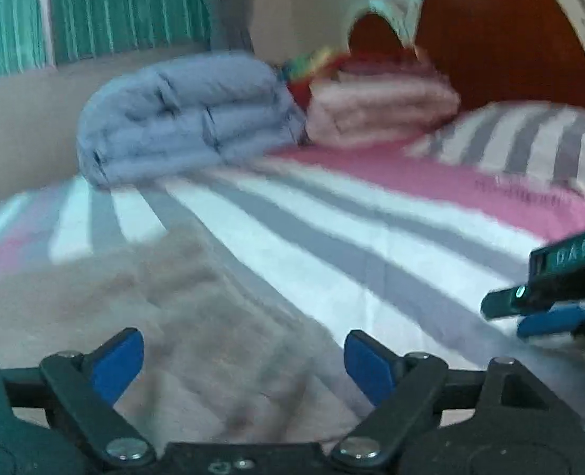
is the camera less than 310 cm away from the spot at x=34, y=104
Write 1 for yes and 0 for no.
1
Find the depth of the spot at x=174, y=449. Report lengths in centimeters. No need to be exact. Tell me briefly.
Approximately 6 cm.
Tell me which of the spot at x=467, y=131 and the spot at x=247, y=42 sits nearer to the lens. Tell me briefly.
Should be the spot at x=467, y=131.
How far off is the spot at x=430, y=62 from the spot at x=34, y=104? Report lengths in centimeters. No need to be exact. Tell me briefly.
147 cm or so.
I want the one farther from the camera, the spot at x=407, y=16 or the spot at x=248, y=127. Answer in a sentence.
That's the spot at x=407, y=16.
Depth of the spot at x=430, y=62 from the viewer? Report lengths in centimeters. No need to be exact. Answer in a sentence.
I'd say 105 cm.
